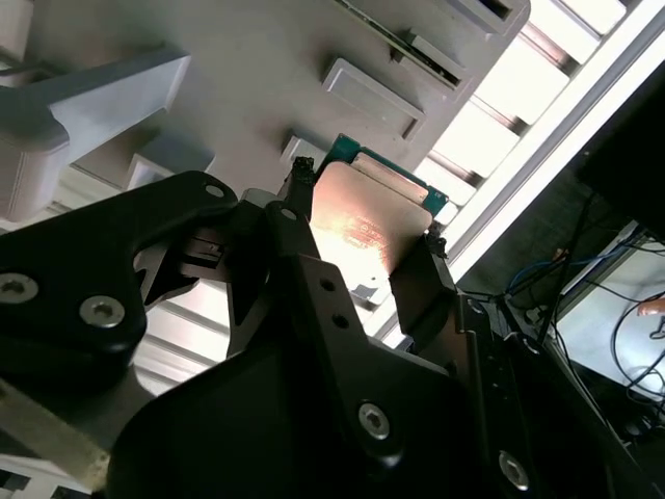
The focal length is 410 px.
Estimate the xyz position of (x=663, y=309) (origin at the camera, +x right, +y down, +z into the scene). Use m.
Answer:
(0.991, 0.184, 1.214)

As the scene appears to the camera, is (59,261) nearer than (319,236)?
Yes

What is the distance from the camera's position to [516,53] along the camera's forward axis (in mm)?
224

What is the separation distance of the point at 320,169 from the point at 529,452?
9.6 centimetres

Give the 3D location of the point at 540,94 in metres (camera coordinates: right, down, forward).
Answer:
(0.121, -0.088, 0.236)

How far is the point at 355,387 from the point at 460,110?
0.700 feet

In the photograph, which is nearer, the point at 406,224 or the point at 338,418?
the point at 338,418

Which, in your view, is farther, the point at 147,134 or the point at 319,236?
the point at 147,134

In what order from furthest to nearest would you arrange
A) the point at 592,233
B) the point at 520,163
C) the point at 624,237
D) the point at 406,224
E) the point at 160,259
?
the point at 592,233 > the point at 624,237 > the point at 520,163 > the point at 406,224 > the point at 160,259

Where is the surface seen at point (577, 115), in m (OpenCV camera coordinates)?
(0.146, -0.078, 0.242)

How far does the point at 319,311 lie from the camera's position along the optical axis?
3.05 inches

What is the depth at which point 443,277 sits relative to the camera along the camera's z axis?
13.1 cm

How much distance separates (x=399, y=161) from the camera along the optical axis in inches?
9.77

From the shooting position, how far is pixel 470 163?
0.844 ft

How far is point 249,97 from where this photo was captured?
0.23 metres

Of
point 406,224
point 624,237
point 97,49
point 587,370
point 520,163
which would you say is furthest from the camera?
point 587,370

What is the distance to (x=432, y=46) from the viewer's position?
0.645 feet

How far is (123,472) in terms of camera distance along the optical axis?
0.05 m

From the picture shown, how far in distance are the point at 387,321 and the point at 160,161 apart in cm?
20.1

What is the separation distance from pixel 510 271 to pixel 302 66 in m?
1.27

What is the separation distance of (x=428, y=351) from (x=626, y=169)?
115.8cm

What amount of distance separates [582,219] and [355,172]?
4.228 feet

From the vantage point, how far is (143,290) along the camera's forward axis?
0.09 meters
